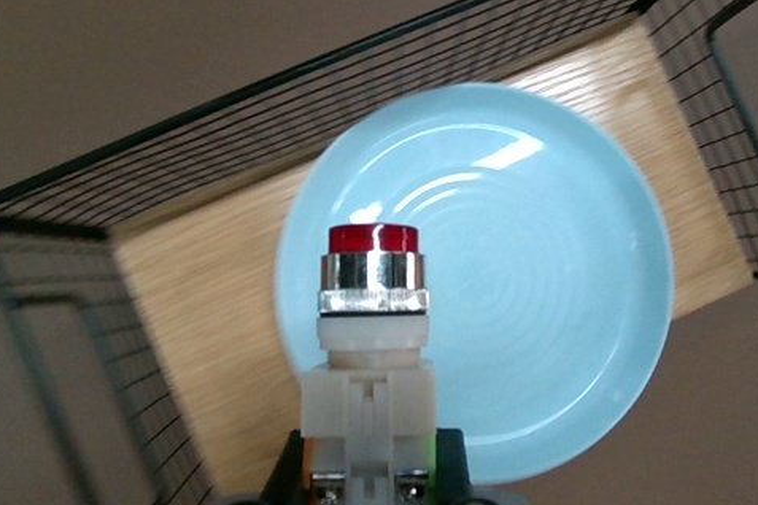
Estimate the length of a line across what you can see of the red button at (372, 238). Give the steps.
Actual size ≈ 2.2 cm
Edge pixels: (329, 238), (417, 238)
Apparent size = 417 - 329 = 88 px
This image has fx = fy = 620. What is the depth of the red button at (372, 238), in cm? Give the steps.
Distance = focal length · actual size / apparent size = 620 · 2.2 / 88 = 15.5 cm
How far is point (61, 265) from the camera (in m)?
0.417
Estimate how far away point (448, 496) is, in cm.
12.6
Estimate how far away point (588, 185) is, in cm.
29.9
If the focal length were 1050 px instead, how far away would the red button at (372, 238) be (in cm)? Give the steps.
Distance = focal length · actual size / apparent size = 1050 · 2.2 / 88 = 26.2 cm
